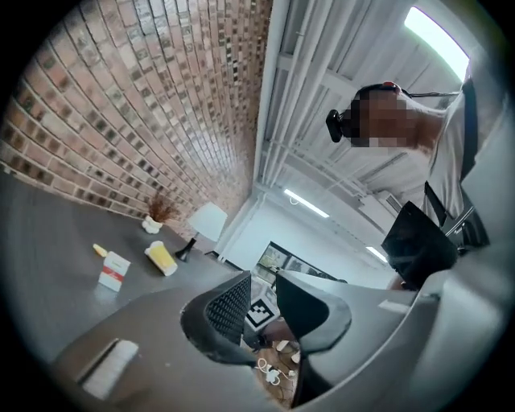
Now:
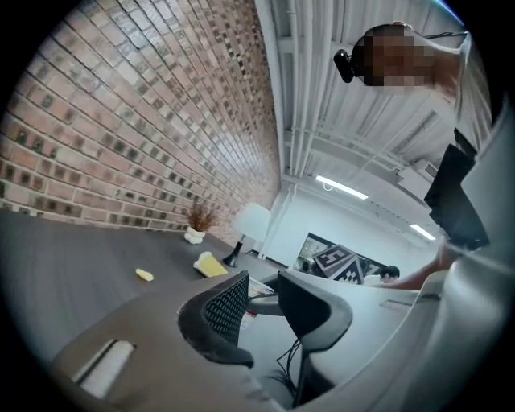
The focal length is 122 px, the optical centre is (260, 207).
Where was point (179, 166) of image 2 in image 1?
[150, 155]
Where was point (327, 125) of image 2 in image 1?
[303, 144]
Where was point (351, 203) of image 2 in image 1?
[313, 219]
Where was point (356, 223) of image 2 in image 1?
[315, 238]
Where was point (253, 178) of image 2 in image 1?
[222, 179]
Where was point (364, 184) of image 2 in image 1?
[328, 204]
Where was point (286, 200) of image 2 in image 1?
[253, 207]
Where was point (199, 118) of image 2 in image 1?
[180, 113]
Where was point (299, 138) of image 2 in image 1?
[275, 151]
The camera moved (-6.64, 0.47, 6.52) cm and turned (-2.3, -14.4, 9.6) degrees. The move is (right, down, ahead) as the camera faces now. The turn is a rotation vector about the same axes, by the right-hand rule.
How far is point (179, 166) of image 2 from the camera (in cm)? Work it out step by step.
Match in image 1: (150, 155)
Lens distortion: too large to triangulate
Estimated depth ≈ 60.9 cm
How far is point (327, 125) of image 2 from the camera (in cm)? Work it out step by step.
Match in image 1: (303, 144)
Lens distortion: too large to triangulate
Estimated depth ≈ 168.4 cm
